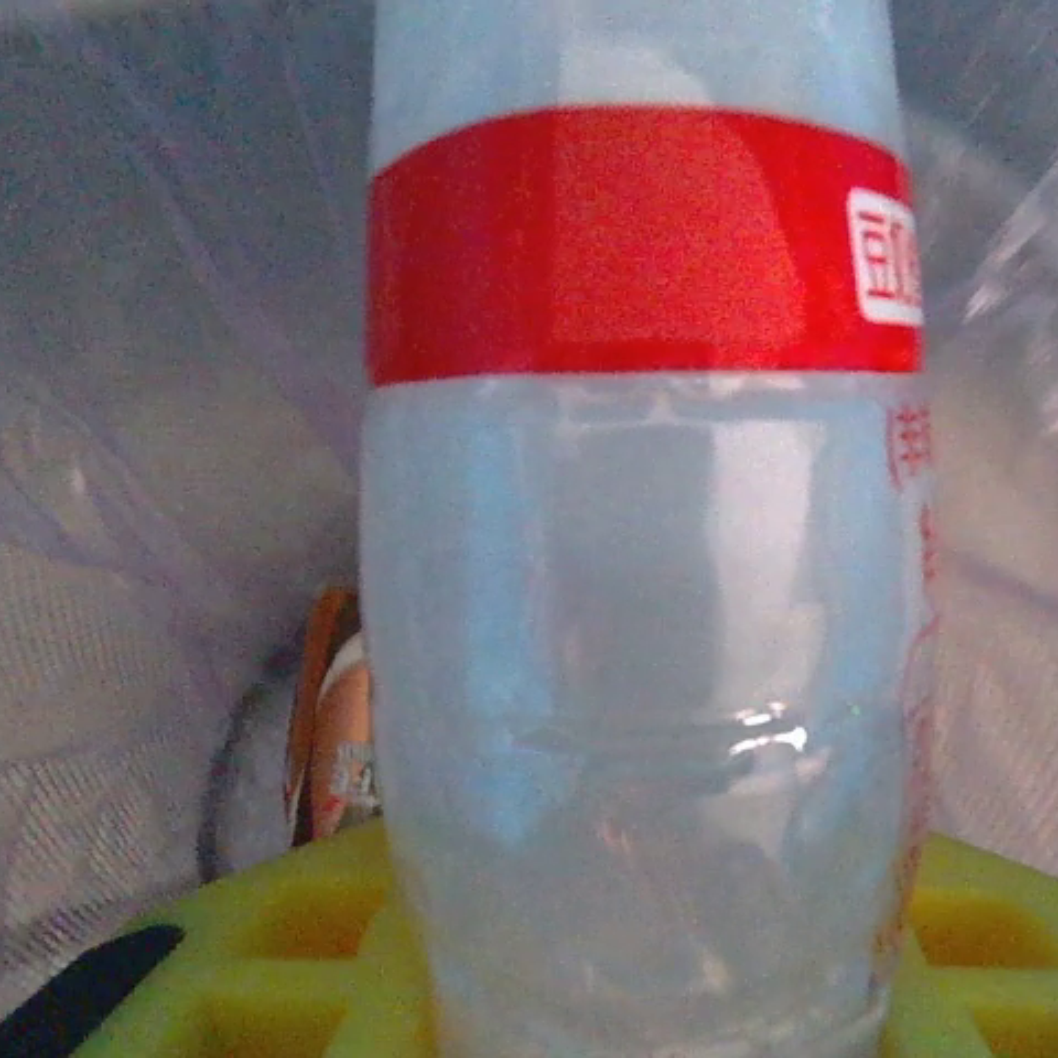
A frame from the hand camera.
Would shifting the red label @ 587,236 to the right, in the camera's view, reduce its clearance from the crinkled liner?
No.
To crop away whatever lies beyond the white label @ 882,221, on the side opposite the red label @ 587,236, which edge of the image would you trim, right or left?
Right.
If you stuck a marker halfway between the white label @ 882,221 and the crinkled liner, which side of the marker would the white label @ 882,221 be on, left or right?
Right.
